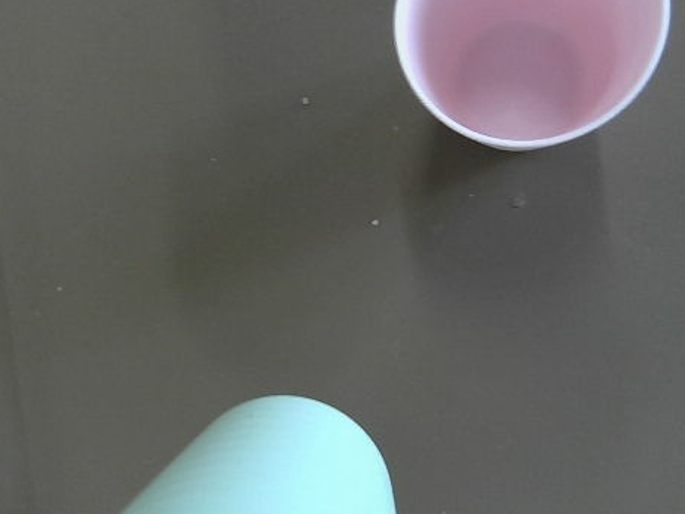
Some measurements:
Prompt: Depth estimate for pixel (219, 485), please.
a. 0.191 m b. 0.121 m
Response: b

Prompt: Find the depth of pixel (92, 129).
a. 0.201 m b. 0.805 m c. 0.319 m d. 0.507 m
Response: c

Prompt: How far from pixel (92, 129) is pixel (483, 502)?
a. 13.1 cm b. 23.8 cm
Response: b

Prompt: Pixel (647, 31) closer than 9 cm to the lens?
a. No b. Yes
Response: a

